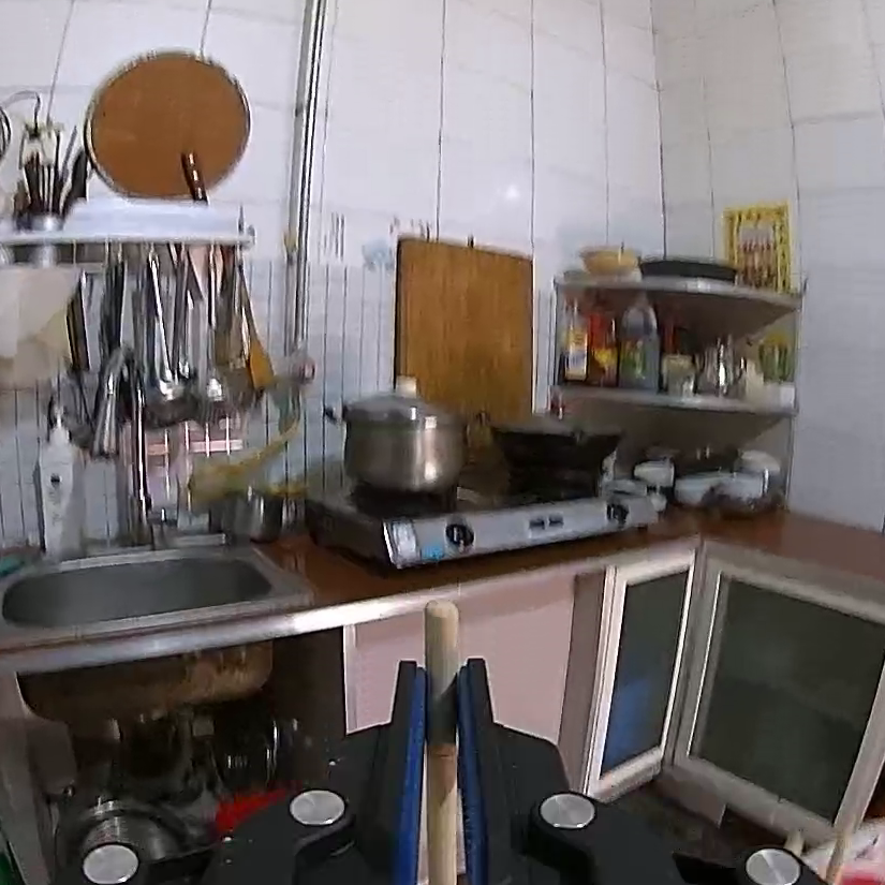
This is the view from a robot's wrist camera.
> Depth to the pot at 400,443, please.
The z-distance from the camera to the pot at 400,443 is 47.8 in.
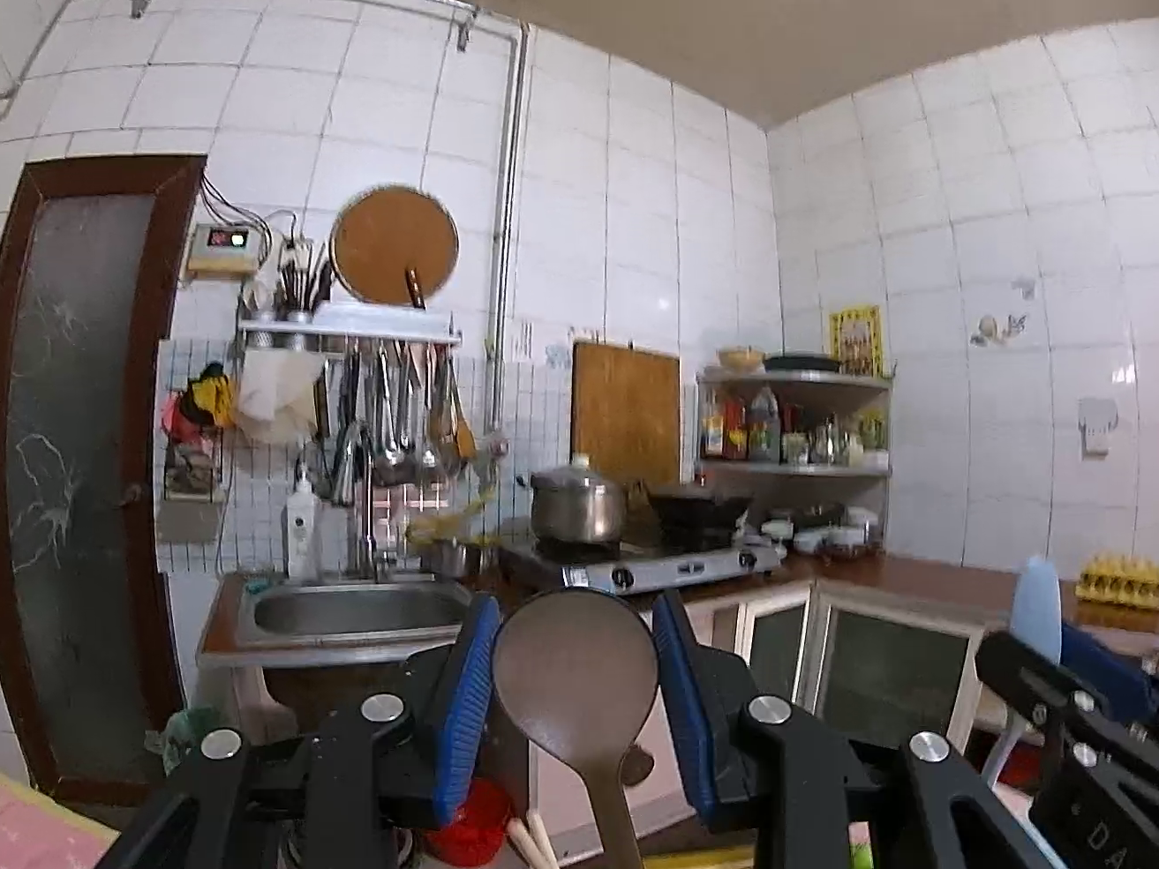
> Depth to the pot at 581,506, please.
The z-distance from the camera to the pot at 581,506 is 50.1 in.
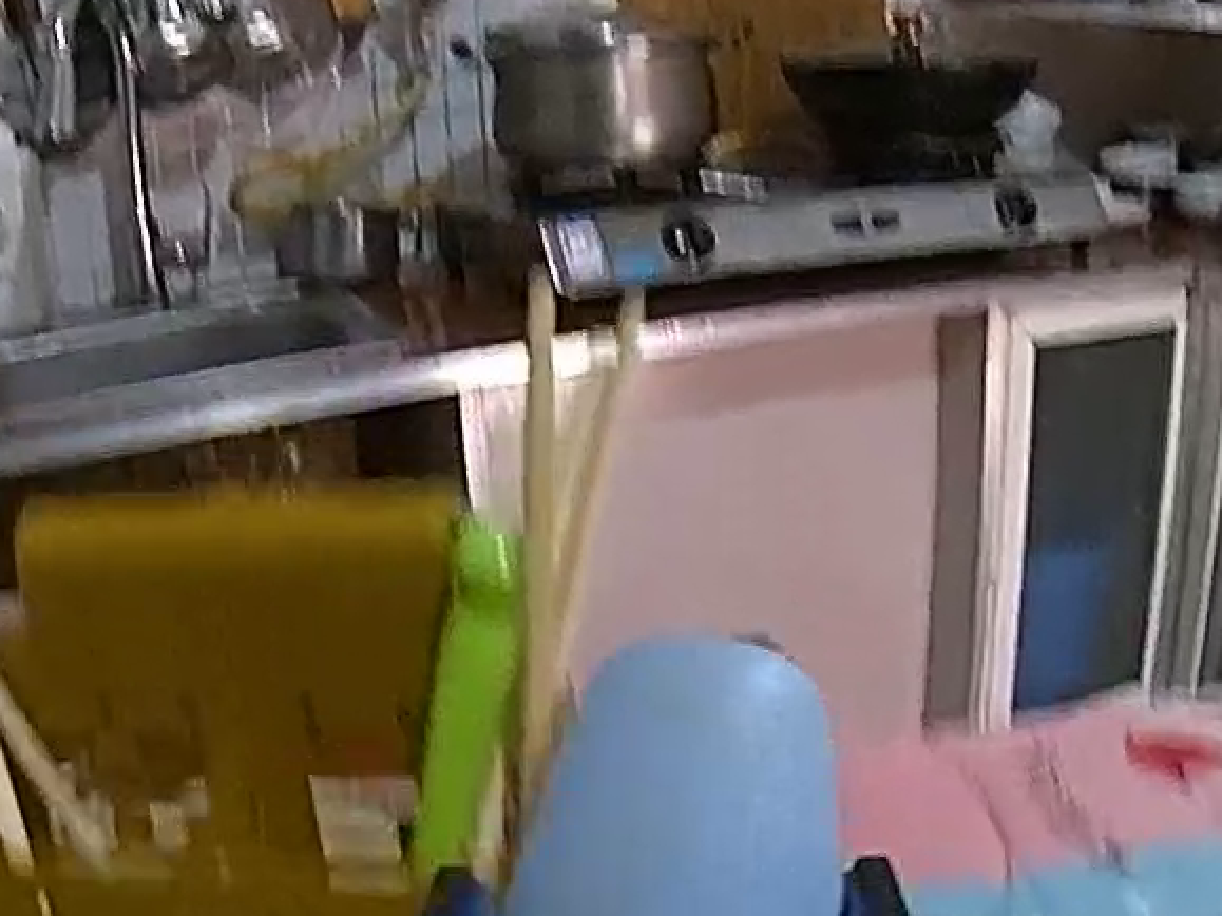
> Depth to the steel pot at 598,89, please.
The z-distance from the camera to the steel pot at 598,89 is 49.8 in.
